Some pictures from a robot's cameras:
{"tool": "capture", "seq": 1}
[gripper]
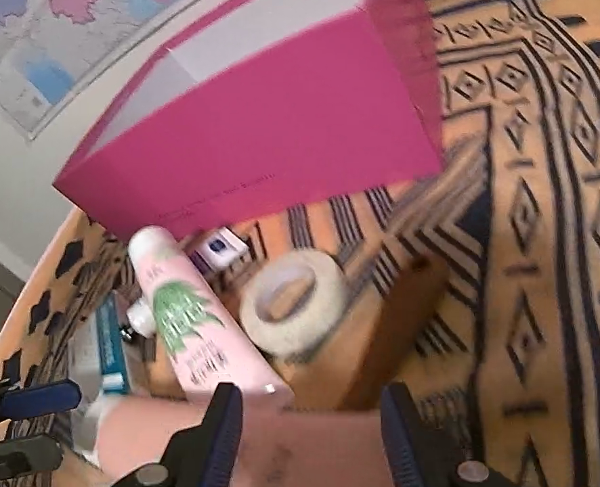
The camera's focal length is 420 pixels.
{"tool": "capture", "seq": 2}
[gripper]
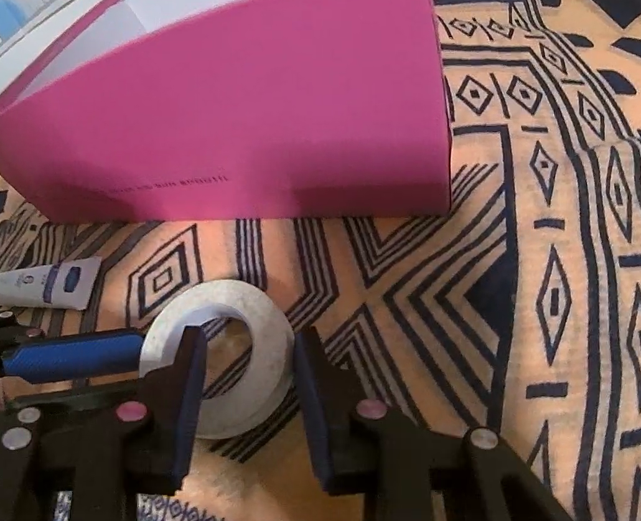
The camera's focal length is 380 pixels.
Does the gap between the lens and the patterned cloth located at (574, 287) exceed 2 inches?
yes
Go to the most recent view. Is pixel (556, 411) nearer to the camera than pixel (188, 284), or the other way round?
pixel (556, 411)
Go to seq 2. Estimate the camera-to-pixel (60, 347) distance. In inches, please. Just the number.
5
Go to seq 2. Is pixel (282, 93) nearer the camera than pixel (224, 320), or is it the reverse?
pixel (282, 93)
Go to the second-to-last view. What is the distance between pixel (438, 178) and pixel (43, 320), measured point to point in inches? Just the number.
17
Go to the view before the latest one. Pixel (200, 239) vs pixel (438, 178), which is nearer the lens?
pixel (438, 178)
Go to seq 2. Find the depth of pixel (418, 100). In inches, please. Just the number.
4
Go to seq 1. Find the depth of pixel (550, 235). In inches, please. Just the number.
6
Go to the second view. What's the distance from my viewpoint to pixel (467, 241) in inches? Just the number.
6
